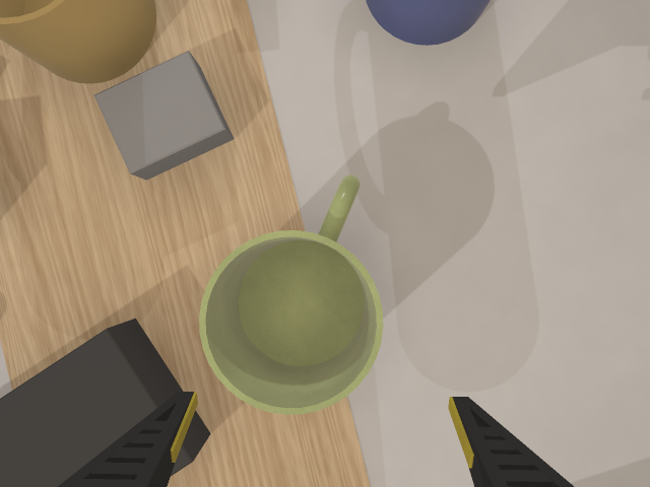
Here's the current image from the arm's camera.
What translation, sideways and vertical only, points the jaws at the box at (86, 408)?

left by 130 mm and down by 79 mm

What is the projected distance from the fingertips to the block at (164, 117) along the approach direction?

~165 mm

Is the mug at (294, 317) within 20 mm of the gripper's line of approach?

no

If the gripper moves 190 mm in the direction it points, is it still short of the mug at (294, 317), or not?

no

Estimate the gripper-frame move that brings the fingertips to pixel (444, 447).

right by 74 mm, down by 129 mm and forward by 120 mm

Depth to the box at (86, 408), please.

~265 mm

